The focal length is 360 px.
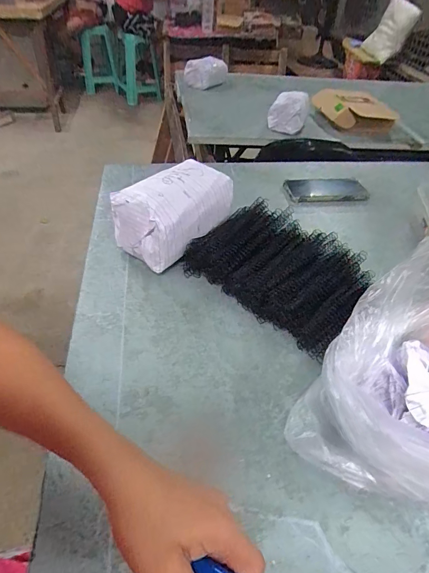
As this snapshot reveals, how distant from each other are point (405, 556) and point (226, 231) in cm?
42.6

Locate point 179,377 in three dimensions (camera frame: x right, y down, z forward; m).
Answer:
(-0.041, 0.107, 0.426)

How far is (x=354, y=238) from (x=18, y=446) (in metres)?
1.20

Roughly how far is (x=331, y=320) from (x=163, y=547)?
0.34 m

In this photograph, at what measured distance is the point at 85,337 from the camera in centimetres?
46.7

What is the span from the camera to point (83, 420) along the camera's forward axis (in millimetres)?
263

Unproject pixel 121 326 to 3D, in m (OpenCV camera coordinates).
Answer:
(-0.125, 0.054, 0.483)

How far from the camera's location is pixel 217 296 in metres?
0.52

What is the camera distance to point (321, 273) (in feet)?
1.67

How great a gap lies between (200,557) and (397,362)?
0.28 metres

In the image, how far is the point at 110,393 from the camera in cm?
40.9

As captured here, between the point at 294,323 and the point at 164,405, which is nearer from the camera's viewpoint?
the point at 164,405

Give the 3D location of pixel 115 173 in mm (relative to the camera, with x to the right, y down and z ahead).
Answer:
(-209, -238, 764)

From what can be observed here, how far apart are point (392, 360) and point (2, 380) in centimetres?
37.4

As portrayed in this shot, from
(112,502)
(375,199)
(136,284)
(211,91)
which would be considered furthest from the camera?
(211,91)

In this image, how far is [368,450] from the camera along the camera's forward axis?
30.1 centimetres

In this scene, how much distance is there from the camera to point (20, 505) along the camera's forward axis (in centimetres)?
109.0

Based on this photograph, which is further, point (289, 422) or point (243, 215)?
point (243, 215)

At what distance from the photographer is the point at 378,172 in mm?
929

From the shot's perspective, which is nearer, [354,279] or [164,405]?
[164,405]

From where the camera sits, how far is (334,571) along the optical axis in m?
0.30

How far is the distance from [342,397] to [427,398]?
91 mm

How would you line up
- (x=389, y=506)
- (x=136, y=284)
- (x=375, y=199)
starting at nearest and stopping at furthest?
(x=389, y=506) → (x=136, y=284) → (x=375, y=199)
